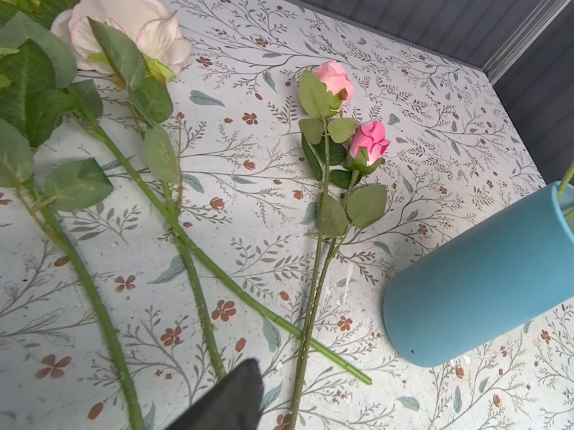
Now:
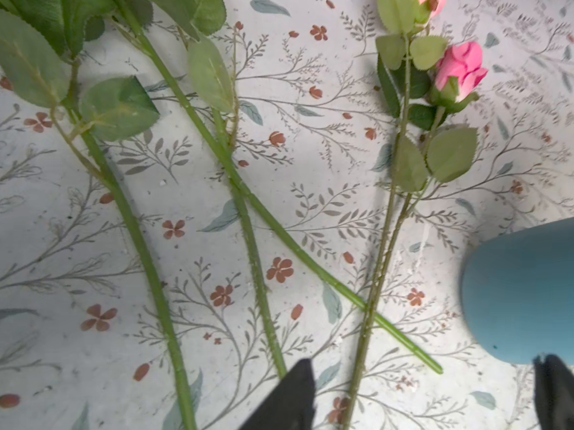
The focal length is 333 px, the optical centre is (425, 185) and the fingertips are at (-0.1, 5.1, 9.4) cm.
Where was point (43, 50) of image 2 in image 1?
[14, 141]
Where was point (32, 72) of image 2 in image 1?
out of view
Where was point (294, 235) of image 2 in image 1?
[235, 280]
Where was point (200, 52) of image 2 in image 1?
[154, 137]
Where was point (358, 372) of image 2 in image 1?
[298, 391]
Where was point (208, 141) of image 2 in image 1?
[158, 207]
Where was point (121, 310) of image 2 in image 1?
[75, 357]
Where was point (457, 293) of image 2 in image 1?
[380, 317]
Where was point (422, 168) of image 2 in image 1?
[343, 218]
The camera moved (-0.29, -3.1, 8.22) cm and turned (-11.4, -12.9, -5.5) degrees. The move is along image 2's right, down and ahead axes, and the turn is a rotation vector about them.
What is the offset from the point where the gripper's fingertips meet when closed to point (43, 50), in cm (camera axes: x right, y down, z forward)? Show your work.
Same point in image 1: (14, 141)
Lens distortion: small
Corrected for the turn = (14, 141) rotated by (11.4, 12.9, 5.5) degrees = (157, 57)
Disparity in x = 157 - 43 = 114 px
Pixels from centre = 157 - 425 = -268 px
Depth = (focal length * move right - pixels from centre * move ahead) / disparity = (333 * (-0.29) - (-268) * 8.22) / 114 = (-96.57 - (-2202.96)) / 114 = 2106.39 / 114 = 18.5 cm
Right of the camera ~ -21.3 cm
Down from the camera ~ -7.0 cm
Offset = (right, down, depth) - fingertips = (-21.3, -7.0, 18.5) - (-0.1, 5.1, 9.4) = (-21.2, -12.1, 9.1) cm
If I closed now, would that point be between the fingertips? no
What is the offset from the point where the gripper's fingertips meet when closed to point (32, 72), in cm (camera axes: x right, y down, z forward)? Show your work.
Same point in image 1: out of view, so can't triangulate
Depth ~ 19.0 cm
Right of the camera ~ -22.5 cm
Down from the camera ~ -6.1 cm
Offset = (right, down, depth) - fingertips = (-22.5, -6.1, 19.0) - (-0.1, 5.1, 9.4) = (-22.4, -11.2, 9.6) cm
If I closed now, would that point be between the fingertips? no
